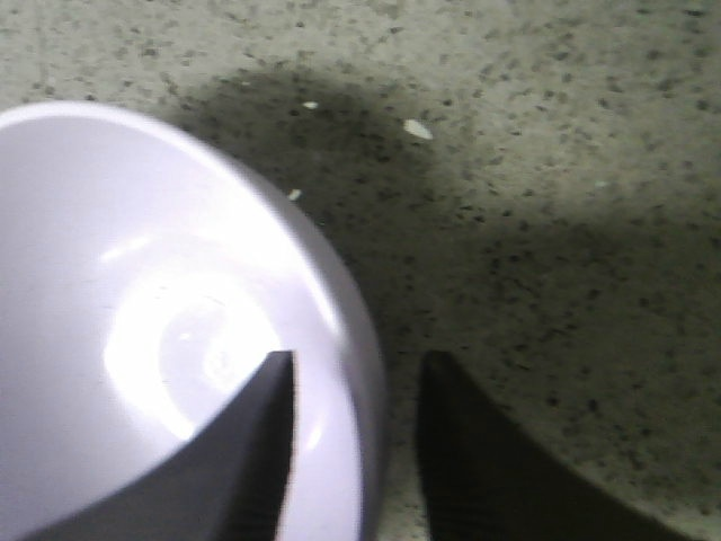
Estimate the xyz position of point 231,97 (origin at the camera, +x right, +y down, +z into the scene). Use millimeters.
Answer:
(-36, -44, 158)

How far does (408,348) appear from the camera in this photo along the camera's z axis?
0.491 ft

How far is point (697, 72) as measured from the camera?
124 mm

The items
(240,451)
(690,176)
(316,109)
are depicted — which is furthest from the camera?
(316,109)

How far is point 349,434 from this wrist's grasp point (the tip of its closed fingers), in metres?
0.029

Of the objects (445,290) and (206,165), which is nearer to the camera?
(206,165)

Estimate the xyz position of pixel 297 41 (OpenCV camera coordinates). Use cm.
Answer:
(-1.7, -5.7, 15.1)

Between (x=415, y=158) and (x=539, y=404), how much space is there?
0.067 meters

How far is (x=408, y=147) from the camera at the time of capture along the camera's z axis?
0.144 meters

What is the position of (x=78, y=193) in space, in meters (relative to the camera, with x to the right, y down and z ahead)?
(-0.076, -0.016, 0.152)

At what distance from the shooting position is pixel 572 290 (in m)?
0.133

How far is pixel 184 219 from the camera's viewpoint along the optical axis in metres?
0.160

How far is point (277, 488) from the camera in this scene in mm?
94

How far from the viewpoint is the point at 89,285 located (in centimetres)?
16.6

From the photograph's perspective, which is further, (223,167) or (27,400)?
(27,400)

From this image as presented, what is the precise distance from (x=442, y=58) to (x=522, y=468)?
10.0 cm

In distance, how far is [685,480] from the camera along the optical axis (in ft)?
0.418

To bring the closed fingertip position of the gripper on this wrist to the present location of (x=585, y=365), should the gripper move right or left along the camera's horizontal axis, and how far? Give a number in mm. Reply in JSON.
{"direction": "right", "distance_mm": 53}

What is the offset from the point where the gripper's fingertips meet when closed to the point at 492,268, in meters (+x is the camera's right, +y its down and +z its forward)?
(0.032, -0.026, 0.017)

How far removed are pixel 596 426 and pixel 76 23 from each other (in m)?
0.187

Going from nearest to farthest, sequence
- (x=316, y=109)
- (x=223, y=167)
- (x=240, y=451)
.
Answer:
(x=240, y=451) → (x=223, y=167) → (x=316, y=109)

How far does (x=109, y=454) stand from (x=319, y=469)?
66 mm

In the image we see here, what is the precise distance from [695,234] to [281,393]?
0.316ft

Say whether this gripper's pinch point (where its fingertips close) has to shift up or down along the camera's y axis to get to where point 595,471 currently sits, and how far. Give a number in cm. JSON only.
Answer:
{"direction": "down", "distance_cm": 2.3}

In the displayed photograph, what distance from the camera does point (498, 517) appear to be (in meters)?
0.063

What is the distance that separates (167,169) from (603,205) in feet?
0.354
